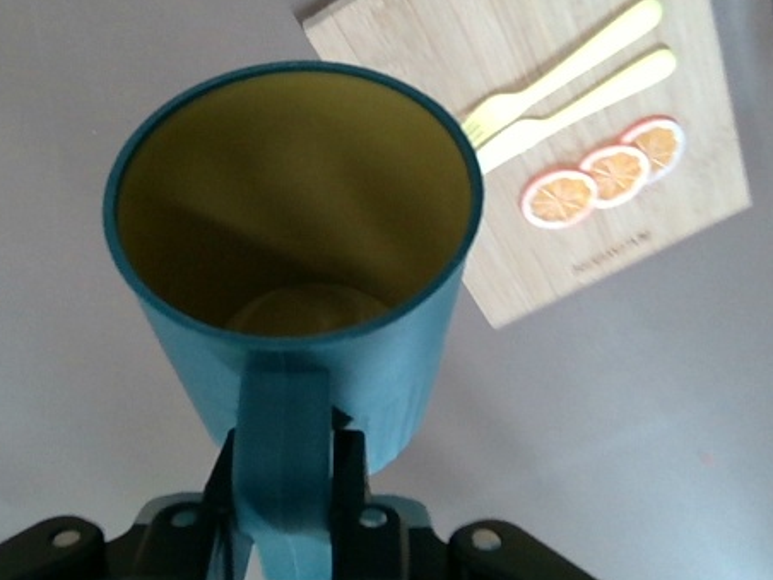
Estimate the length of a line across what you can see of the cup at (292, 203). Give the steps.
True size ≈ 10.5 cm
Edge pixels: (231, 73), (406, 444)
Apparent size = √((406 − 231)² + (444 − 73)²) = 410 px
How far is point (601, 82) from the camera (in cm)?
46.0
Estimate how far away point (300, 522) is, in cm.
11.6
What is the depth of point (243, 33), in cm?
42.5
